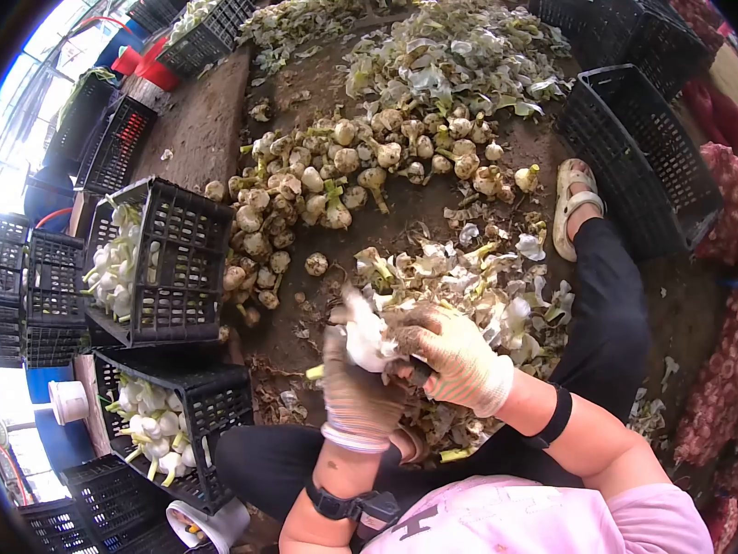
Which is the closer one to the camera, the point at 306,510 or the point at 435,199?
the point at 306,510

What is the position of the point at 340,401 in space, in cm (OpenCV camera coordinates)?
(-2.8, 11.8, 25.1)

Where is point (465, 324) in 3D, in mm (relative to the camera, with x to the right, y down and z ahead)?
(91, 45, 255)

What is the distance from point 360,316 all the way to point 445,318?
0.074m

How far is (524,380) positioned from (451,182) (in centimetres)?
49.6

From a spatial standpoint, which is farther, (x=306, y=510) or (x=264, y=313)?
(x=264, y=313)

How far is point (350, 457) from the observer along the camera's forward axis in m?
0.237

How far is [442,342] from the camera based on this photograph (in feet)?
0.727

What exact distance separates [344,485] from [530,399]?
8.15 inches

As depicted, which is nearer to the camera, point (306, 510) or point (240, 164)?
point (306, 510)

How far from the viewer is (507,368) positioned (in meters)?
0.246

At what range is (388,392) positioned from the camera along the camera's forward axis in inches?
10.74

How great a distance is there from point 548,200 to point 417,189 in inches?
12.73

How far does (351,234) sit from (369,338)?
17.60 inches

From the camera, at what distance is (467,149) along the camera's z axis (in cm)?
57.0

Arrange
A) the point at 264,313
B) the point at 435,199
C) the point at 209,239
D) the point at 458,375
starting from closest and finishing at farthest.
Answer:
the point at 458,375, the point at 209,239, the point at 435,199, the point at 264,313

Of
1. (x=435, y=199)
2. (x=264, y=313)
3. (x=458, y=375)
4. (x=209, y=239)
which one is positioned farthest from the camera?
(x=264, y=313)

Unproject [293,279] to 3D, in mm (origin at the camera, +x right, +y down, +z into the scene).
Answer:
(-189, 5, 689)

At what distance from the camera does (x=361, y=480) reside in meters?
0.237

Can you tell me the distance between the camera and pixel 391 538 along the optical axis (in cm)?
18.6

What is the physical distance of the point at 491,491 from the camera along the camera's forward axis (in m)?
0.215

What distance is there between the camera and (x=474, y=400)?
0.768 ft

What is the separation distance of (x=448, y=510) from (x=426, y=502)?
6.9cm
